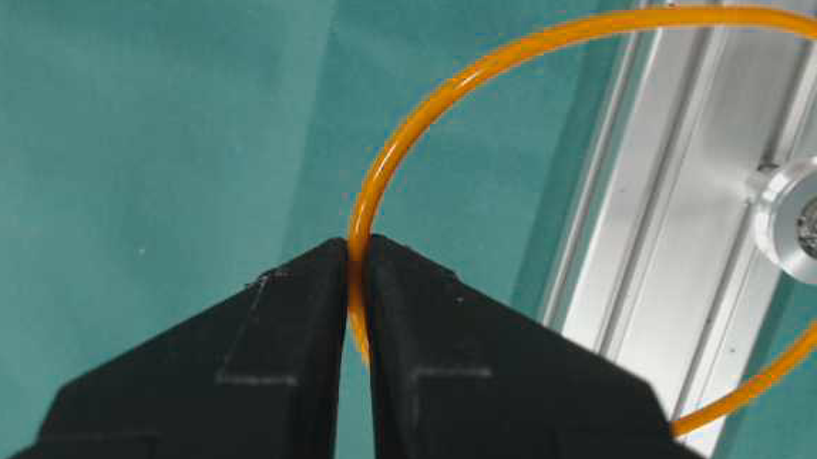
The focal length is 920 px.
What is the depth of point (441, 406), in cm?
8.1
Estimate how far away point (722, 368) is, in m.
0.29
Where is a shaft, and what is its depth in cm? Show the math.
Location: (792, 223)
Edge pixels: (781, 167), (781, 270)
Size in pixels = 270 - 167 = 103 px
Physical size ≈ 2.7 cm
Depth = focal length · physical size / size in pixels = 920 · 2.7 / 103 = 24.1 cm
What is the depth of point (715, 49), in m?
0.27
